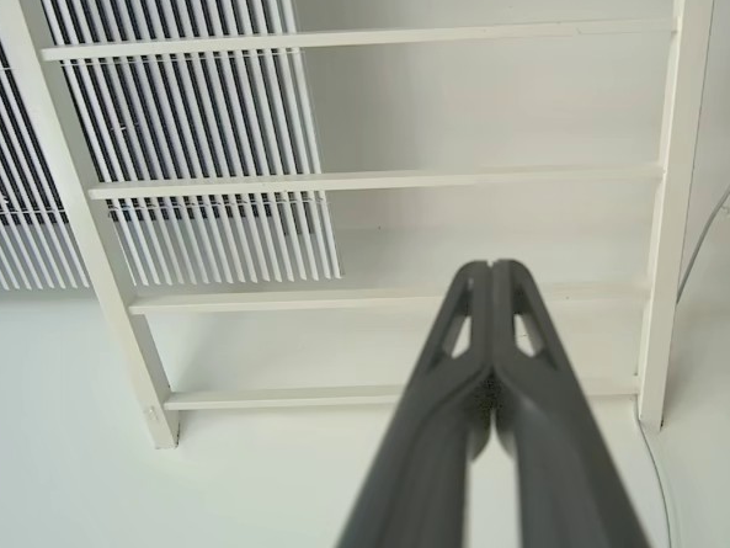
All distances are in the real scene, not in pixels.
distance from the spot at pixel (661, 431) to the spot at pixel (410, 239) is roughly 22.1 in
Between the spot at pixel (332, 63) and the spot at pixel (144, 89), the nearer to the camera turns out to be the spot at pixel (144, 89).
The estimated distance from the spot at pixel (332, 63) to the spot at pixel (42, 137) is 17.2 in.
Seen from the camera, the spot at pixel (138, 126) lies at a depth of 35.8 in.
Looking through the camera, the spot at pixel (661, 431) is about 38.5 in away.
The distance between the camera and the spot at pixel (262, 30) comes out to 31.8 in.
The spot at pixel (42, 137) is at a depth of 35.3 in.
